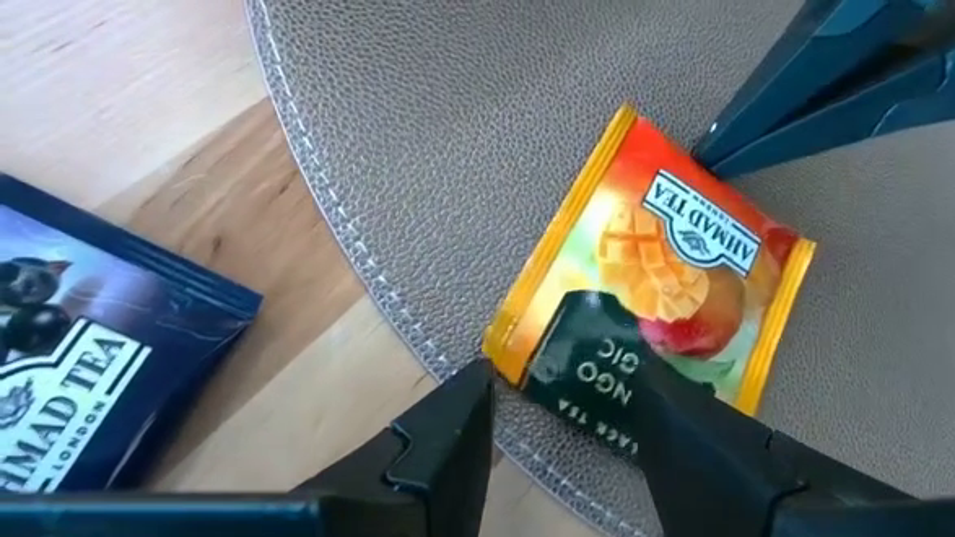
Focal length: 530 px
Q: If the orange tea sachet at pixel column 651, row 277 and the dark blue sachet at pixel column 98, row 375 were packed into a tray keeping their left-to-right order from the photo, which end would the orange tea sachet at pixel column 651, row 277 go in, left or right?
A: Right
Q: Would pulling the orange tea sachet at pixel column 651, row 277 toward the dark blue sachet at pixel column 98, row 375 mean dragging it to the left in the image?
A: Yes
